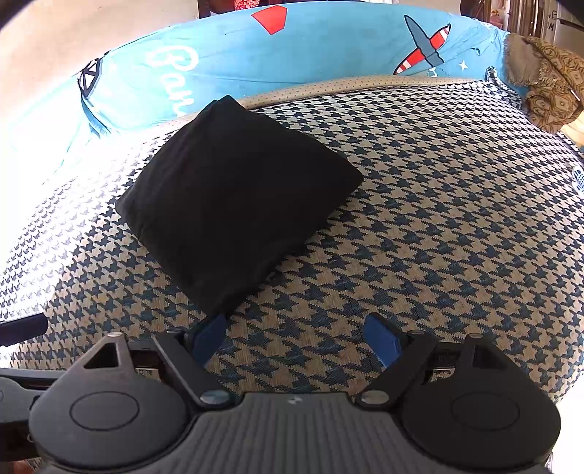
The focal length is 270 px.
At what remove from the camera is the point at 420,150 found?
289 millimetres

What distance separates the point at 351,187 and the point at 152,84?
366 millimetres

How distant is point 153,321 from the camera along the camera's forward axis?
20.5 centimetres

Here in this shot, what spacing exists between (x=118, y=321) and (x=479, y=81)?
0.777 m

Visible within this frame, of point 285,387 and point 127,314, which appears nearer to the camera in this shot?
point 285,387

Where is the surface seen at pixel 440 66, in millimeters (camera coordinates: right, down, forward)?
(302, -388, 403)

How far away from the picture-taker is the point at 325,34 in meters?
0.348

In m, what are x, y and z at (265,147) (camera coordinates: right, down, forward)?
(-0.028, -0.103, 0.251)

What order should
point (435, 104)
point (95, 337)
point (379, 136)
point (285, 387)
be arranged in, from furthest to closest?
point (435, 104) > point (379, 136) > point (95, 337) > point (285, 387)

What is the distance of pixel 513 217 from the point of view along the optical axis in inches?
8.72

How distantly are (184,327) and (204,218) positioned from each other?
95 millimetres

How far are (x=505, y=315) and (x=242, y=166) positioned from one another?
0.270m

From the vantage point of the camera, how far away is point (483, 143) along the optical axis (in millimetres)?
291

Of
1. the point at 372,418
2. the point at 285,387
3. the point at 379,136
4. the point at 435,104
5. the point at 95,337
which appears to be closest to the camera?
the point at 372,418

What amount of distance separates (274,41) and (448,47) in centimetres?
36.8

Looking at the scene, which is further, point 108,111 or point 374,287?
point 108,111

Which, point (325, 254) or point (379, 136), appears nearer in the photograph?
point (325, 254)

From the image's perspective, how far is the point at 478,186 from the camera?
0.822ft

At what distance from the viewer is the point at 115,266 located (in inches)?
9.50

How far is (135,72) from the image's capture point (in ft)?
1.023

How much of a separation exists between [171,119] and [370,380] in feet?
1.490

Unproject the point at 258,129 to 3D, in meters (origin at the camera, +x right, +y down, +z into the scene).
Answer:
(-0.037, -0.130, 0.263)

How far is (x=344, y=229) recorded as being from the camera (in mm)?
238
